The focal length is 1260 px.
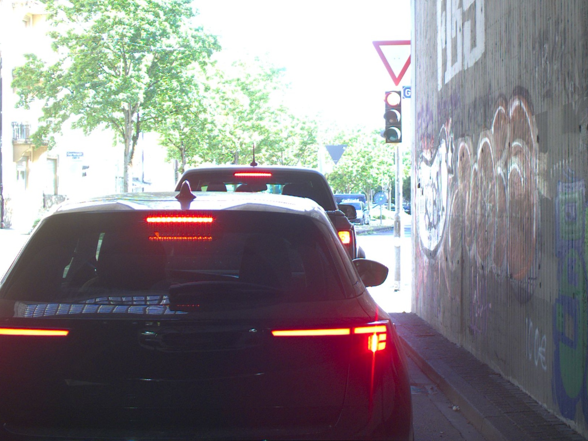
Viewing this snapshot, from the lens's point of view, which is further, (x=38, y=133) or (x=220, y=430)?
(x=38, y=133)

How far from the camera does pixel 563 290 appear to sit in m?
8.07

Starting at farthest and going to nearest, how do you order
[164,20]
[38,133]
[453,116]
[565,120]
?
[38,133]
[164,20]
[453,116]
[565,120]

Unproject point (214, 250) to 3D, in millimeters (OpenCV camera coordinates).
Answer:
(-302, 111, 4766)

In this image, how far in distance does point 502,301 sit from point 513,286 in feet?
1.49

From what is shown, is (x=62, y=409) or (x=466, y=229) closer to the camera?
(x=62, y=409)

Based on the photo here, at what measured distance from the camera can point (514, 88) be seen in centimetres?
983

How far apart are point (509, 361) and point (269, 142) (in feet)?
224

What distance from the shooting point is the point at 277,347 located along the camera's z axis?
170 inches

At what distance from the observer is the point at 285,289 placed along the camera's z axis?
15.0 ft

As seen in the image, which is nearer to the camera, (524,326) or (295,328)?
(295,328)

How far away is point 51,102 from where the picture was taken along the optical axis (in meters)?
65.0

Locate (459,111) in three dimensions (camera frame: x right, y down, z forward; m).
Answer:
(1.68, -1.10, 12.73)

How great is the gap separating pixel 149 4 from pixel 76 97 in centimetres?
711

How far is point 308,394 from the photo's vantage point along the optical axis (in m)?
4.45

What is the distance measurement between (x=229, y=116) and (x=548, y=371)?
54303mm

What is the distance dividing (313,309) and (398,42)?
50.9 feet

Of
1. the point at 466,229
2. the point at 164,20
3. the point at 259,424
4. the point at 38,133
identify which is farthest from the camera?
the point at 38,133

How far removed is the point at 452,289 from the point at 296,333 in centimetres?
897

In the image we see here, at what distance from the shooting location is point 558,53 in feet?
26.9

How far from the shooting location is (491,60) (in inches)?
428

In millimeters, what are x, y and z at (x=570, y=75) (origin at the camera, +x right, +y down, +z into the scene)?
(1747, -906, 7936)

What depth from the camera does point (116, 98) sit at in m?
54.0
